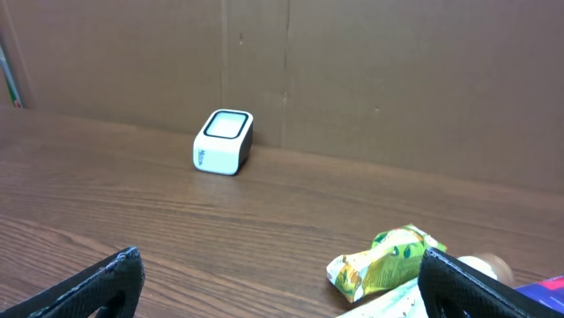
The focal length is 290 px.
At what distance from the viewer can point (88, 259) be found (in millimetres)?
333

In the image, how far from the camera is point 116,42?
69.9 cm

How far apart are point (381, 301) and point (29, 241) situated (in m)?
0.419

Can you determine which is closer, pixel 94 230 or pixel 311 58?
pixel 94 230

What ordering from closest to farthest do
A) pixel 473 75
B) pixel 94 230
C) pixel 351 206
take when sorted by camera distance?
pixel 94 230 → pixel 351 206 → pixel 473 75

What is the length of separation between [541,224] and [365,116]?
1.112ft

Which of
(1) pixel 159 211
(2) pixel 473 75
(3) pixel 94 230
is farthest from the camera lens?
(2) pixel 473 75

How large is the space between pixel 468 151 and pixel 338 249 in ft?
1.259

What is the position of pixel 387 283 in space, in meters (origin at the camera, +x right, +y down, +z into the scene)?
(0.115, 0.135, 0.304)

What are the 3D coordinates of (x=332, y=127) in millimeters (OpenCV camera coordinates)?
(117, -66, 629)

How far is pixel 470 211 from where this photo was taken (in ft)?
1.539

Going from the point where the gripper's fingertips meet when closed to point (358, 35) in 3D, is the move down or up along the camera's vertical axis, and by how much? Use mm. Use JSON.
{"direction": "up", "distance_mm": 269}

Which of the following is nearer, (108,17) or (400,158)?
(400,158)

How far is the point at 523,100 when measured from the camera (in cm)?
51.2

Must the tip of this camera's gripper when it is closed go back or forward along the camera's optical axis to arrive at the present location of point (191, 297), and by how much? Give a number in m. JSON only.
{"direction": "forward", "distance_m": 0.201}

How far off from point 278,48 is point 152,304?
504 mm

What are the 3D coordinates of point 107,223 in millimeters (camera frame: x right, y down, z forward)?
(-237, 91, 392)

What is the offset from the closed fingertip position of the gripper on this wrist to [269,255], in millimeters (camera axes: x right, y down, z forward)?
(-13, 86, 260)

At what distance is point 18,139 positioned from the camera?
0.632 m

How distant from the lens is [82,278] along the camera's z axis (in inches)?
2.75

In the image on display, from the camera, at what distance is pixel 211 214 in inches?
16.77

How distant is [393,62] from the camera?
548 mm

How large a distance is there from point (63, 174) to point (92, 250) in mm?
238

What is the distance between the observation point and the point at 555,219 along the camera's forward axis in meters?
0.462

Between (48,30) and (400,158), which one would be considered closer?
(400,158)

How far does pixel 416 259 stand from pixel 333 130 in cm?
36.8

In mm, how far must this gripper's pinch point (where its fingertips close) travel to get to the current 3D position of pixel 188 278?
263
